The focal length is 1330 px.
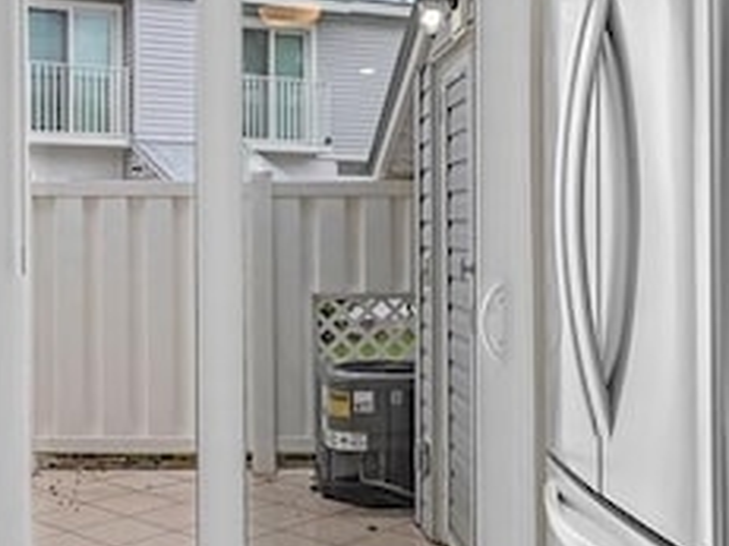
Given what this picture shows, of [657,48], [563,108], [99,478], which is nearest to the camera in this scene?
[657,48]

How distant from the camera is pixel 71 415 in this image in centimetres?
477

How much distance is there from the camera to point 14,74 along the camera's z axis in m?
3.11

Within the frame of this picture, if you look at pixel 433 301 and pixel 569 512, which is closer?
pixel 569 512

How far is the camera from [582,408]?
252 cm

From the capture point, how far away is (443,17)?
3.30m

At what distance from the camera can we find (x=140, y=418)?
4.79 meters

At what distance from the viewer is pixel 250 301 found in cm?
331

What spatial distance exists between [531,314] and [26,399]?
124 centimetres

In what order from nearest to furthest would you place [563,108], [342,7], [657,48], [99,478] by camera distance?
[657,48], [563,108], [342,7], [99,478]

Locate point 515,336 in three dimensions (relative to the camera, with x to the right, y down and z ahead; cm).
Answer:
(36, 15, 326)

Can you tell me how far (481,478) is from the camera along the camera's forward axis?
3302mm

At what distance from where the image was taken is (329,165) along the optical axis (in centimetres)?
332

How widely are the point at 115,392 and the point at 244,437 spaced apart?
1625mm

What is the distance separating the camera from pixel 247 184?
3.27 meters

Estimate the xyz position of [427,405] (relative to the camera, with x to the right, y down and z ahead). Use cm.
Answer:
(15, 33, 335)

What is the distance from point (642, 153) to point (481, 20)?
1.22m

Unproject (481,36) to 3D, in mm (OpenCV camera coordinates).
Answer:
(279, -577, 3277)

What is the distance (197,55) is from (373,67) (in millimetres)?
442

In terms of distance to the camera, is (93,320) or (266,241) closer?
(266,241)

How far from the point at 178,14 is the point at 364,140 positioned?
285 cm

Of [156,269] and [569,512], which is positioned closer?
[569,512]

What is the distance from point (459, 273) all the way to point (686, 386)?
134cm
